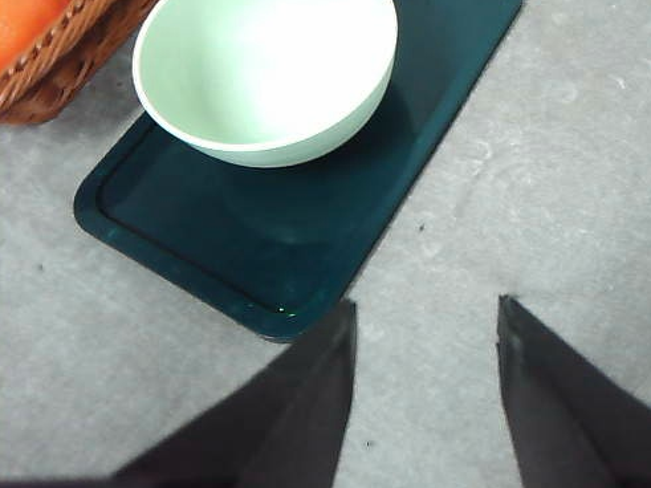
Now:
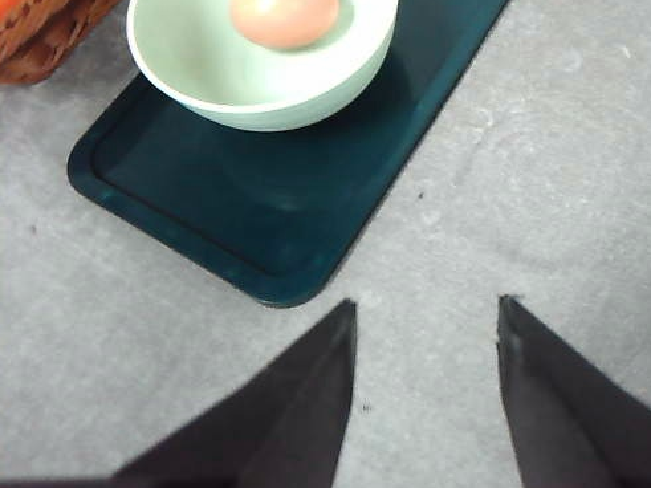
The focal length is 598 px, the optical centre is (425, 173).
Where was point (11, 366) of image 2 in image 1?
[17, 405]
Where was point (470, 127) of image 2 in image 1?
[469, 160]
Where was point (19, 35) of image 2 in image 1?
[28, 77]
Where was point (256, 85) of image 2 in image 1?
[259, 123]
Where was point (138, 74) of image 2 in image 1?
[143, 114]
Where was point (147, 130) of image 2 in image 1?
[152, 168]
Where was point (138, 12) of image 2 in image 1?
[144, 53]
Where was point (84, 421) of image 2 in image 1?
[89, 459]
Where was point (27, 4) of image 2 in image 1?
[36, 47]
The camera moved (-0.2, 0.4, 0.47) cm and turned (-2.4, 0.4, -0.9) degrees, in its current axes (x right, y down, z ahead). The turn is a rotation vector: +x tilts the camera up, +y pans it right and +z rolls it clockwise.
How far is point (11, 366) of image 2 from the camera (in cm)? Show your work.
In image 1: (17, 405)
Lens distortion: small
Without the rotation = (17, 405) rotated by (2.4, -0.4, 0.9) degrees = (14, 371)
Parallax in y = 371 - 366 = 5 px, too small to triangulate
Depth ≈ 28.7 cm
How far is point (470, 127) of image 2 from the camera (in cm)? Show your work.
In image 1: (469, 160)
Lens distortion: small
Without the rotation = (469, 160) rotated by (2.4, -0.4, 0.9) degrees = (465, 136)
Parallax in y = 136 - 127 = 9 px, too small to triangulate
Depth ≈ 32.9 cm
